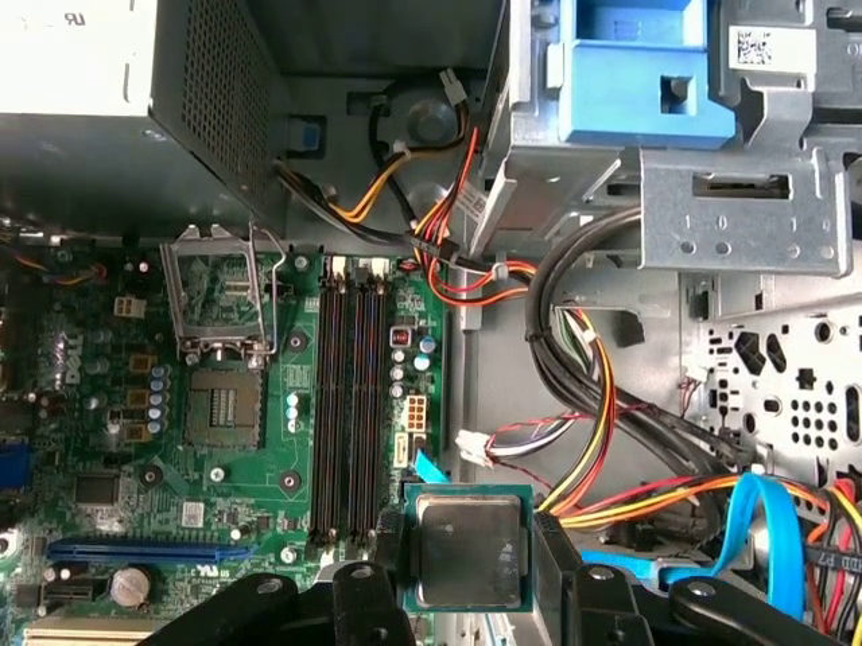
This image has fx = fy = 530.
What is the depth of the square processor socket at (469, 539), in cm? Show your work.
Physical size ≈ 3.5 cm
Edge pixels: (469, 486), (469, 610)
Apparent size = 610 − 486 = 124 px
Distance = focal length × physical size ÷ apparent size = 530 × 3.5 ÷ 124 = 15.0 cm
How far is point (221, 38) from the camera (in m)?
0.204
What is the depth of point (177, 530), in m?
0.281
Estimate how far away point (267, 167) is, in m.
0.268
